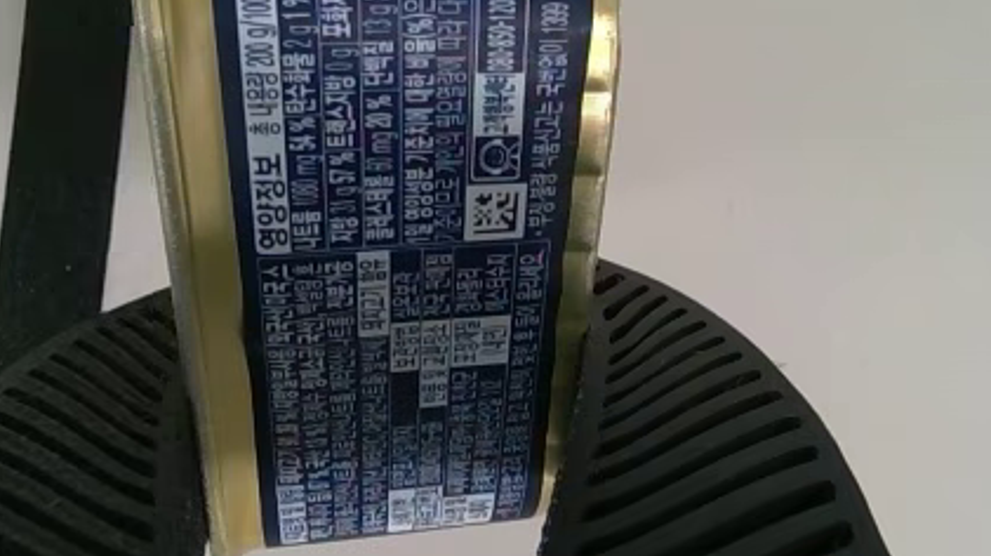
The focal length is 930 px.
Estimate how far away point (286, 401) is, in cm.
9.8
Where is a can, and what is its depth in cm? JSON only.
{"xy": [403, 173], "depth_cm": 9.0}
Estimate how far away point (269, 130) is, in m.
0.085
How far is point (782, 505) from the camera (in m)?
0.082
